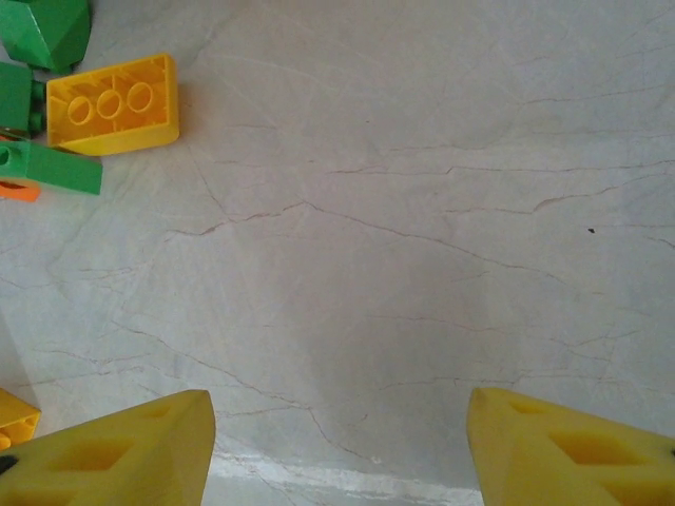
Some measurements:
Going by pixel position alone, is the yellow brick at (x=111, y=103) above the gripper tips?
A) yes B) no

A

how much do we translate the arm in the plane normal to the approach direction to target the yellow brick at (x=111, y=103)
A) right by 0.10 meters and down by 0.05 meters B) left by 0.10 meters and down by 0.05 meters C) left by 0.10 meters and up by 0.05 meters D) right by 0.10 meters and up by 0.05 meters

C

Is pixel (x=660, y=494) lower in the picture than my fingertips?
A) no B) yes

B

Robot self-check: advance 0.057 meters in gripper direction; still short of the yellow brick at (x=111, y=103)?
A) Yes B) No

A

